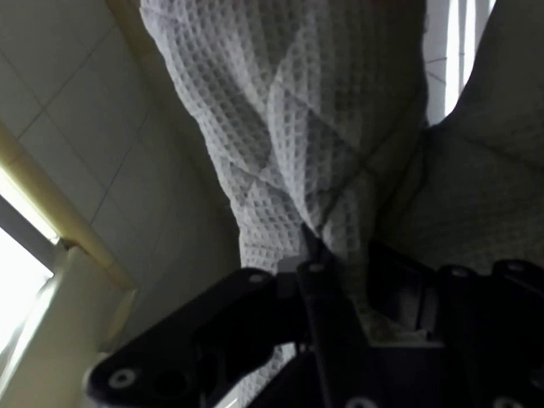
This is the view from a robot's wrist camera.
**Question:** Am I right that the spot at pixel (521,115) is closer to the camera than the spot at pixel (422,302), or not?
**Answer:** nope

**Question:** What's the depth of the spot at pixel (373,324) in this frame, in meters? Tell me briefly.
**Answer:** About 0.134 m.

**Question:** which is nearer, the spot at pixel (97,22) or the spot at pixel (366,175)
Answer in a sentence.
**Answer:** It's the spot at pixel (366,175).

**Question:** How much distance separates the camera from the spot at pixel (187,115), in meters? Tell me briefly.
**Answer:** About 0.625 m.

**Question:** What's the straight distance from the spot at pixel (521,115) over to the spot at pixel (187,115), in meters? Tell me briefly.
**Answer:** About 0.536 m, straight-line.

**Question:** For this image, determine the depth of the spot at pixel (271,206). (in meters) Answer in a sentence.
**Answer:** The camera is 0.148 m from the spot at pixel (271,206).

